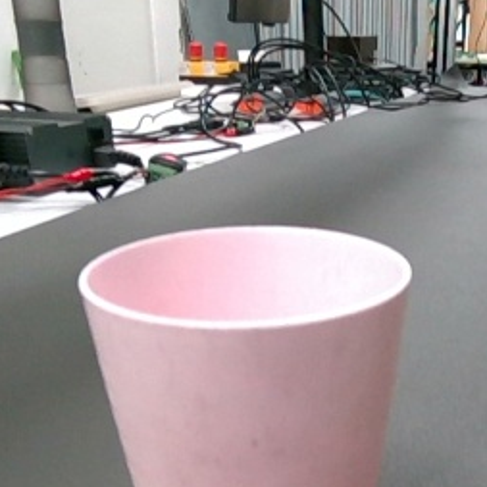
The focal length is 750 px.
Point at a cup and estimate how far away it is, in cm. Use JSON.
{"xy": [249, 341], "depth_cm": 14.2}
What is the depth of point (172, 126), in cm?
107.5
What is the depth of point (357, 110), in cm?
129.2
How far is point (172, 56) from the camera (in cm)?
264.9
